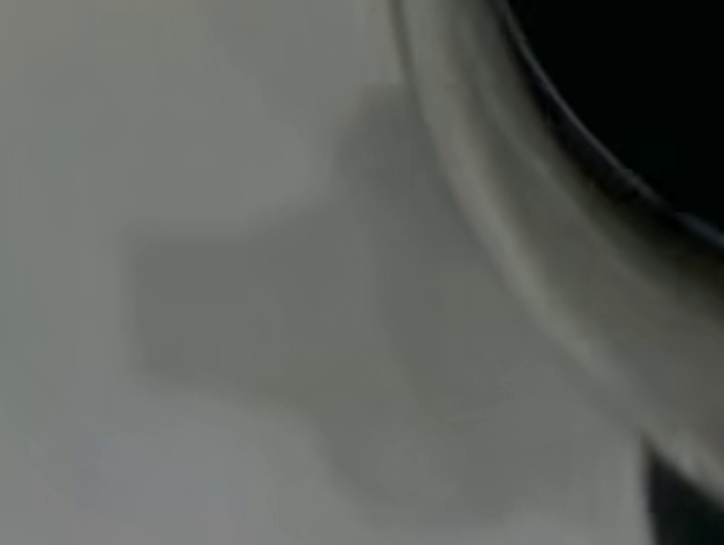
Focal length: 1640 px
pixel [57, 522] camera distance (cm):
25.3
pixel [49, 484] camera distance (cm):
25.0
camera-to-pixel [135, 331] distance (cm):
23.6
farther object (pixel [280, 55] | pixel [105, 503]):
pixel [105, 503]
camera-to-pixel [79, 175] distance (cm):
22.6
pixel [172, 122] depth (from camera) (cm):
22.0
